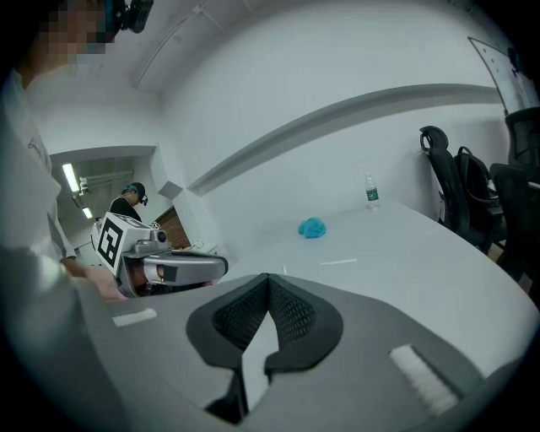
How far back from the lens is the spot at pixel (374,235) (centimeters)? 44.4
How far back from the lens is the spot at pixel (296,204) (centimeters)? 109.2
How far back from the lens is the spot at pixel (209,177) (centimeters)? 134.5
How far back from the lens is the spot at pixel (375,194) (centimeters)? 61.6
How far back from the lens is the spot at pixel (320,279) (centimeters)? 37.1
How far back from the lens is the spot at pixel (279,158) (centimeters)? 103.5
